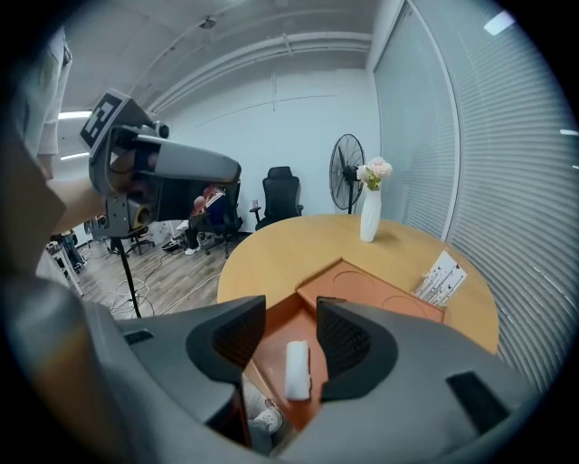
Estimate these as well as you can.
[request] Any idea how far the spot at (x=288, y=210) is from the spot at (x=393, y=261) (inches)?
[reply] 65.0
[request] is the spot at (x=358, y=252) behind the spot at (x=211, y=183) depth-wise
[reply] yes
[request] Give me the range from the camera to the spot at (x=216, y=225). Report lengths in inches.
[reply] 71.6
[request] Please report the distance between the lens and the spot at (x=402, y=187). Report lengths in inches.
[reply] 37.6
